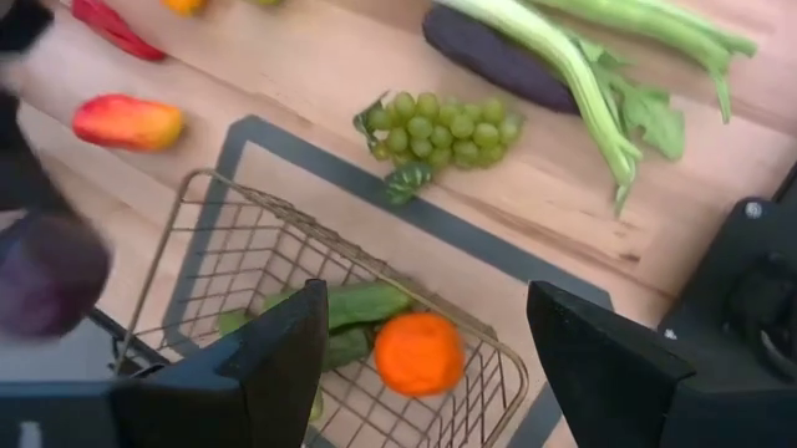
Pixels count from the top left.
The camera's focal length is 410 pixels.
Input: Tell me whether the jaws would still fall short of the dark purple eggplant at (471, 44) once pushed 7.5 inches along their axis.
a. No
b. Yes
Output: b
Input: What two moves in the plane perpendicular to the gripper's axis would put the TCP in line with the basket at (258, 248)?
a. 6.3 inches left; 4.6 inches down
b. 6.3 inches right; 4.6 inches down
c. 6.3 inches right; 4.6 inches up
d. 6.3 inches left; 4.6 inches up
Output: a
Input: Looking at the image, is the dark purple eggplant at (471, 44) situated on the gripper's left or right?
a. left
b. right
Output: b
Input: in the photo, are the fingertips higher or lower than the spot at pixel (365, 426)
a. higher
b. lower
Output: a
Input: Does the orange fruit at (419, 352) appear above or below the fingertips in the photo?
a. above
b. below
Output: b
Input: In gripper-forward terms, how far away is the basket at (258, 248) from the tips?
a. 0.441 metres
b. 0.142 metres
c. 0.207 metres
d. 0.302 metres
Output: d
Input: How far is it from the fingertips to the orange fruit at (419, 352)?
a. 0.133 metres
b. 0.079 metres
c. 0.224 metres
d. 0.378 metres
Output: c
